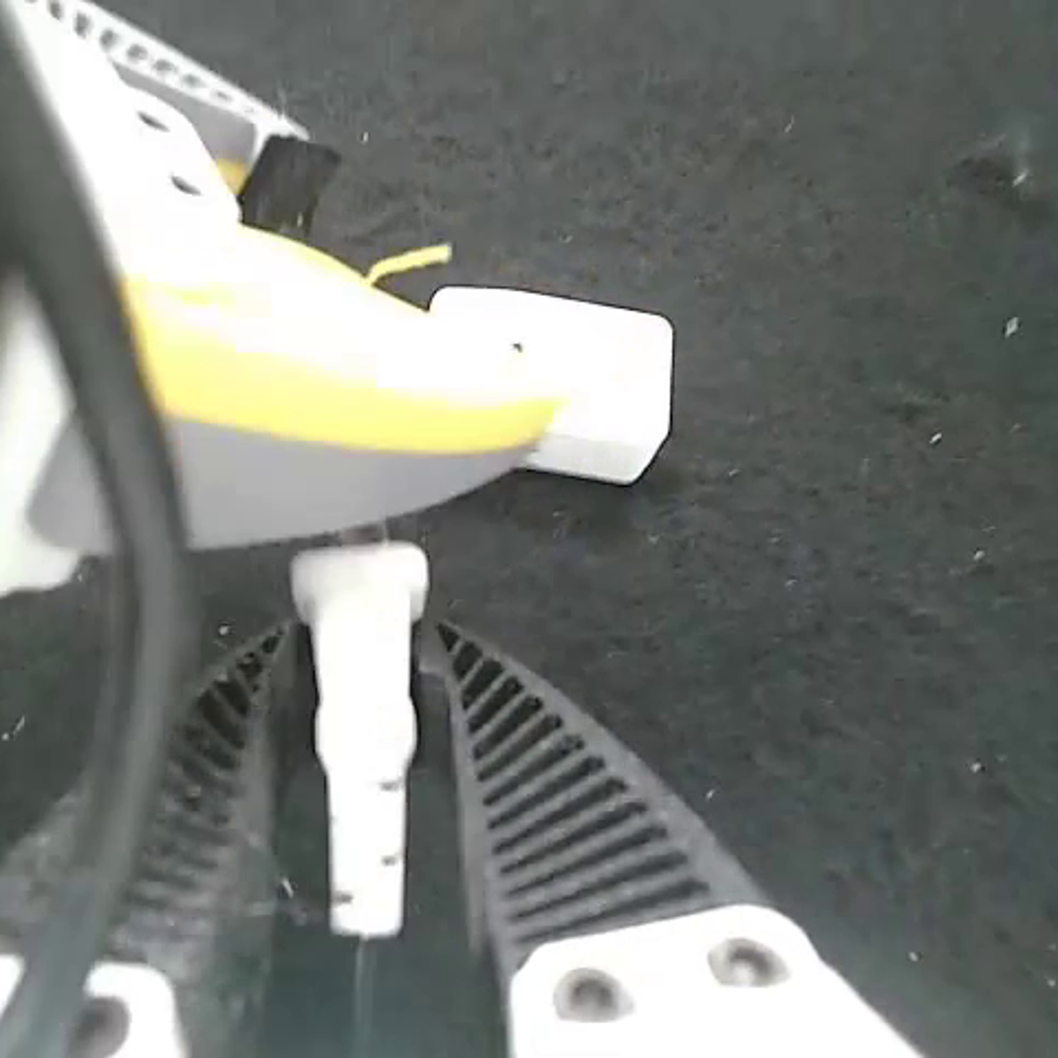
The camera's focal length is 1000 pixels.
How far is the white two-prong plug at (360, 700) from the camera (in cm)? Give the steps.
Real size ≈ 4.5 cm
Edge pixels: (360, 545), (360, 935)
Size in the image = 935 - 545 = 390 px
Distance from the camera = focal length × real size / size in the image = 1000 × 4.5 / 390 = 11.5 cm
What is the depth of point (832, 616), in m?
0.207
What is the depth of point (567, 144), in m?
0.247
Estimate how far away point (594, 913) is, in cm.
8.4
